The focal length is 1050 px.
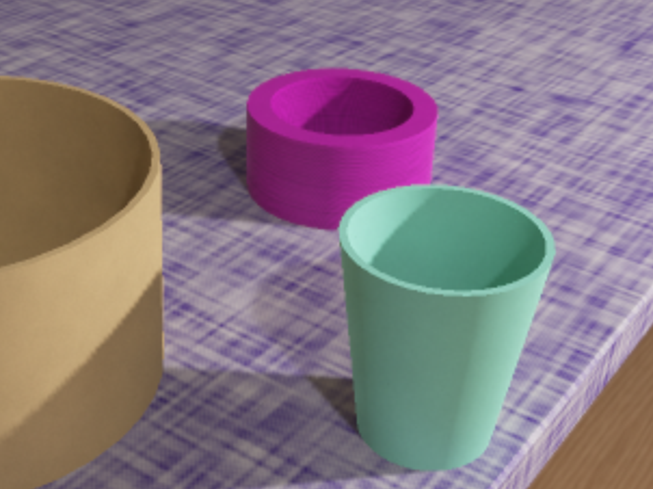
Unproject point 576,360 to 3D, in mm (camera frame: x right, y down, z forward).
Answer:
(108, 50, 458)

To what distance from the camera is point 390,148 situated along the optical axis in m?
0.526

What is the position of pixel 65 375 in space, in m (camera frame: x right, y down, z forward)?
(-0.090, 0.045, 0.363)

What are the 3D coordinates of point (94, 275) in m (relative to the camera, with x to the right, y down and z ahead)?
(-0.079, 0.011, 0.355)

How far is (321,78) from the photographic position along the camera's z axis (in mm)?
593

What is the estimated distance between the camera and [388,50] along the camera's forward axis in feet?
2.507

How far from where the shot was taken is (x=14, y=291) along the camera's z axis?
1.091ft

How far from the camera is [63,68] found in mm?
715

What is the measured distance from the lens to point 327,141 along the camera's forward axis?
1.715 ft

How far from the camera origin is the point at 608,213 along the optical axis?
0.571 m

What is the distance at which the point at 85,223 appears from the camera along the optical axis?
1.578 ft

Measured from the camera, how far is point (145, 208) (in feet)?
1.233
